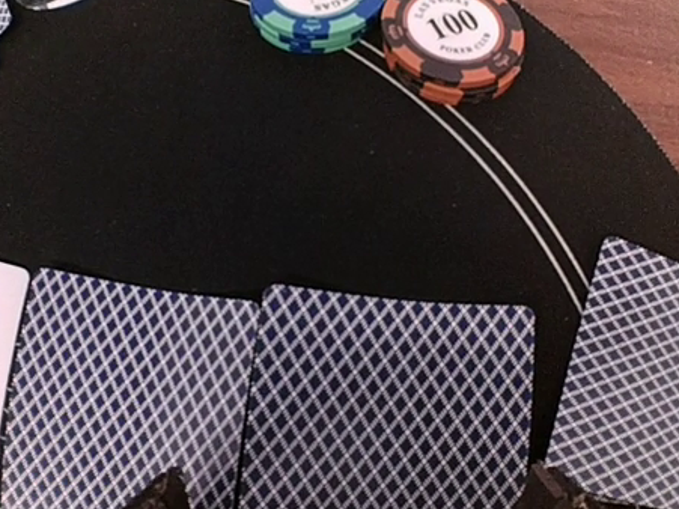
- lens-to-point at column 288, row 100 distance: 13.2 cm
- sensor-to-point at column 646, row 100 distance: 13.3 cm
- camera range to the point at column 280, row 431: 10.5 cm
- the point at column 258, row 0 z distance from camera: 13.1 cm
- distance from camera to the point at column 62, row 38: 14.2 cm
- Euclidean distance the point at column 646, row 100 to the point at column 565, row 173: 4.5 cm
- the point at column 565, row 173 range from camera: 12.4 cm
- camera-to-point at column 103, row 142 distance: 13.0 cm
